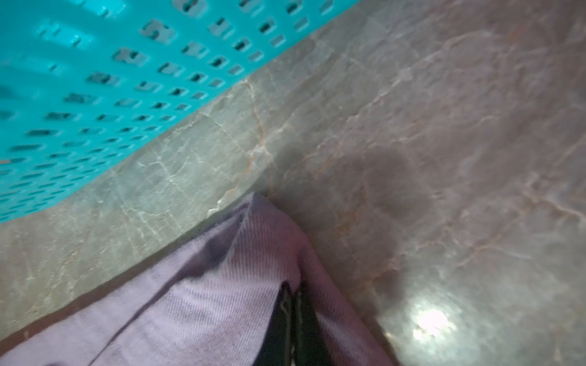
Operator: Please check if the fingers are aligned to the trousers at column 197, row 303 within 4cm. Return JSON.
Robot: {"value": false}
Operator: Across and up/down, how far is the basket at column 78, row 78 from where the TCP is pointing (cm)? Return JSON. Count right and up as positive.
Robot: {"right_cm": -5.5, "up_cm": 8.6}
